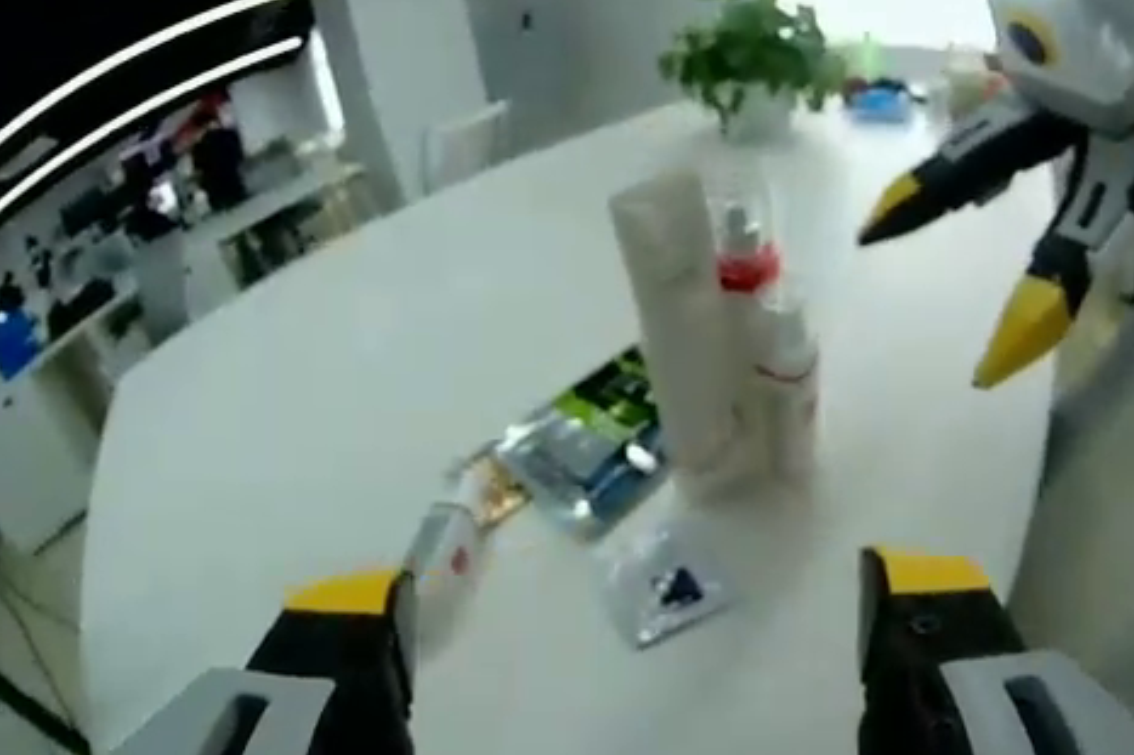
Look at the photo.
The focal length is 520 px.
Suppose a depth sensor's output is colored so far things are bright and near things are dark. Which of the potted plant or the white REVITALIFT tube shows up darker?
the white REVITALIFT tube
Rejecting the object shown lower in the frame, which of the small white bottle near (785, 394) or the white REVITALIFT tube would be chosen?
the white REVITALIFT tube
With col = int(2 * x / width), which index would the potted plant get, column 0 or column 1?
column 1
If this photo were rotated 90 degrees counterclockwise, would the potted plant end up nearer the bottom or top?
top
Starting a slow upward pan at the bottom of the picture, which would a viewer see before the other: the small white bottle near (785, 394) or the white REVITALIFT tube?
the small white bottle
